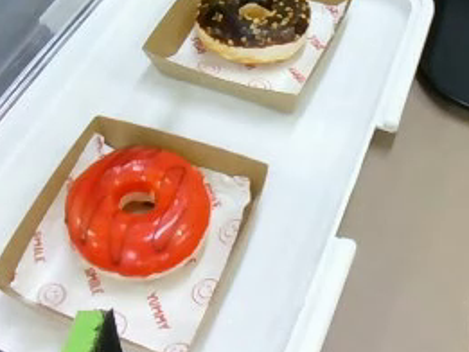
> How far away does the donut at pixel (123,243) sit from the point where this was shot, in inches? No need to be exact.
About 15 inches.
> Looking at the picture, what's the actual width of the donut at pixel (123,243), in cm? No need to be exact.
About 9 centimetres.
